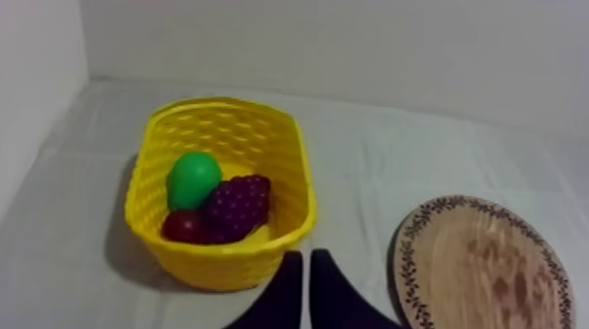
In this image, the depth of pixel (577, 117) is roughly 0.719 meters.
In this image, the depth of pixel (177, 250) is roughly 0.301 meters.
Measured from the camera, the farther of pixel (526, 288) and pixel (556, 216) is pixel (556, 216).
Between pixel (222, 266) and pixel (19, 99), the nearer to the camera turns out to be pixel (222, 266).
